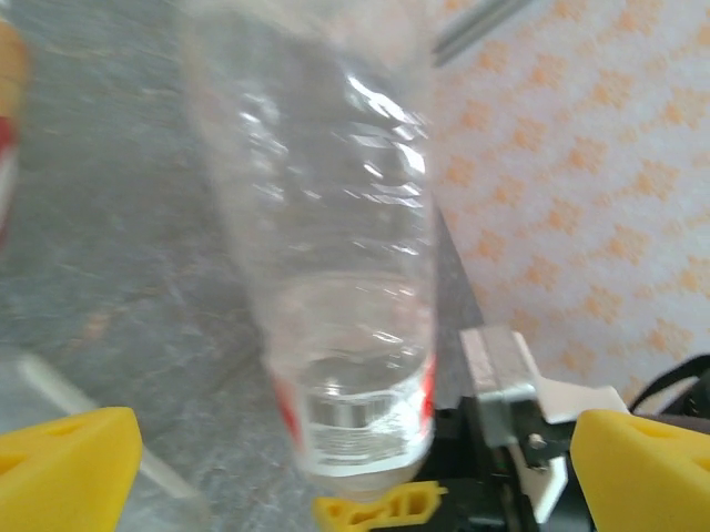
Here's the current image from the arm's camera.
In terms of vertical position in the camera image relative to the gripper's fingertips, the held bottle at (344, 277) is further up.
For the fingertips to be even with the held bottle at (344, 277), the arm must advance 58 mm.
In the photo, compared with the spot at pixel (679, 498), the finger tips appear higher.
